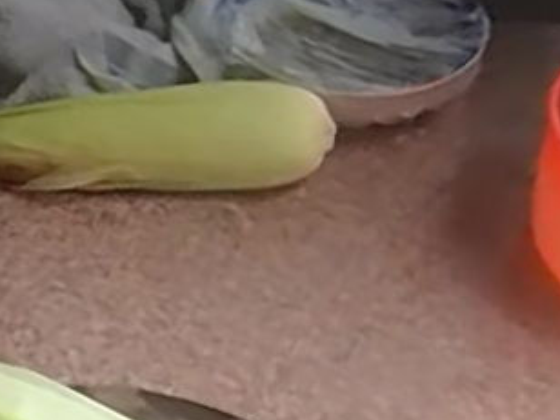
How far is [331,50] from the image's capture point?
727mm

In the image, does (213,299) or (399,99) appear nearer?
(213,299)

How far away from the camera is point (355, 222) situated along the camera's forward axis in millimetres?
665

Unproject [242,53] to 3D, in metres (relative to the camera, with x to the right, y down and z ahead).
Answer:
(-0.025, -0.104, 0.699)

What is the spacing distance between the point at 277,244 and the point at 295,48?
0.152m

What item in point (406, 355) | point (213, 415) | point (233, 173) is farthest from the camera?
point (233, 173)

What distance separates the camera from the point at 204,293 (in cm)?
60.9

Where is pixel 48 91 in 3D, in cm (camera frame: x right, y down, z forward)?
(-14.8, -7.7, 65.7)

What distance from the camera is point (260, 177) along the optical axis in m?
0.654

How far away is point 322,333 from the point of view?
0.593 meters

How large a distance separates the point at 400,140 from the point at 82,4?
23.3 cm

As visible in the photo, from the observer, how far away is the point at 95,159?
640 millimetres

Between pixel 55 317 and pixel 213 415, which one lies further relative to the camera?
pixel 55 317

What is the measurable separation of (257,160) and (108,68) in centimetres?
11.3

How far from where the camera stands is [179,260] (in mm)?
632

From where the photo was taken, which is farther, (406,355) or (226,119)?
(226,119)

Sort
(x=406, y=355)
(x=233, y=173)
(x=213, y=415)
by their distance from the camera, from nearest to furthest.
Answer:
(x=213, y=415) → (x=406, y=355) → (x=233, y=173)

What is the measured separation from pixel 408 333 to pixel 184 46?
0.246 m

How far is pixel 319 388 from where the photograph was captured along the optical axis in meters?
0.565

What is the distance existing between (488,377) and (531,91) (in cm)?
28.7

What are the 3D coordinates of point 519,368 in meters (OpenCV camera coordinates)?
(0.122, 0.083, 0.590)

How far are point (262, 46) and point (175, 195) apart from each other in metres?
0.121

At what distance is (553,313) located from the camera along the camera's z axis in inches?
24.49
